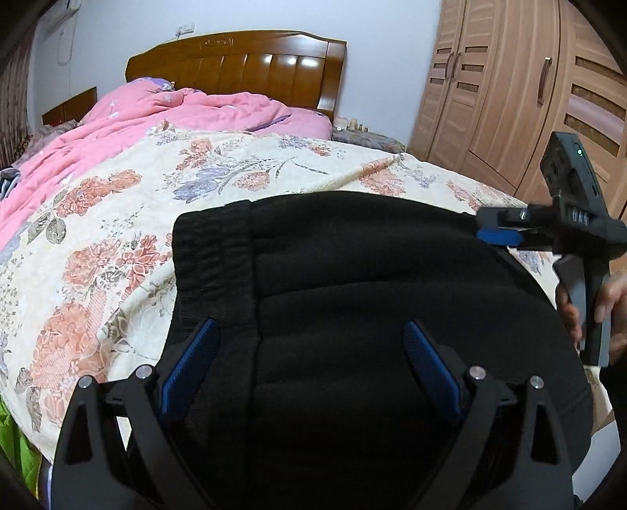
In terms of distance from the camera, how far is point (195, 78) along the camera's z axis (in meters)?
1.188

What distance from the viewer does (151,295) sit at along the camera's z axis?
141 millimetres

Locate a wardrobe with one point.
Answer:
(510, 86)

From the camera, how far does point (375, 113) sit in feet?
4.891

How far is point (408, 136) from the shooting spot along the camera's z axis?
1.574 metres

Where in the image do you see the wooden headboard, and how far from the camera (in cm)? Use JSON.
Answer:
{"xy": [251, 67], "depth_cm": 118.2}

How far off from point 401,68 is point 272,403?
1897mm

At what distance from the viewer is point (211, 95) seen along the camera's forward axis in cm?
103.8

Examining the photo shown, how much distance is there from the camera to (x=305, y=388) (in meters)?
0.097

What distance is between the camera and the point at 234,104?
3.530 ft

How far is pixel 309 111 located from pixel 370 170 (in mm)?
1207

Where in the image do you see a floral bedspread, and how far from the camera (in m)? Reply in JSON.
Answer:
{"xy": [243, 177], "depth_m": 0.298}

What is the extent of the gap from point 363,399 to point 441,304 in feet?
0.232

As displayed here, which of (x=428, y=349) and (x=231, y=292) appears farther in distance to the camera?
(x=231, y=292)

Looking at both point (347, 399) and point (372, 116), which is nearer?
point (347, 399)

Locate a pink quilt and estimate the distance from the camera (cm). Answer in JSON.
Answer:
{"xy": [176, 114], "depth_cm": 74.9}

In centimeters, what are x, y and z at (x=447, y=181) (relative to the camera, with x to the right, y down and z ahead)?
(26.8, -15.2, 40.6)

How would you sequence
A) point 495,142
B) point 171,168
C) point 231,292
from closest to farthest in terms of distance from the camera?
point 231,292
point 171,168
point 495,142

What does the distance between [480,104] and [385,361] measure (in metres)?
1.209

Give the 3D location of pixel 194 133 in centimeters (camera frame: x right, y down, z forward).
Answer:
(-25.4, -26.9, 42.9)

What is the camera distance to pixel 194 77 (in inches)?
46.64
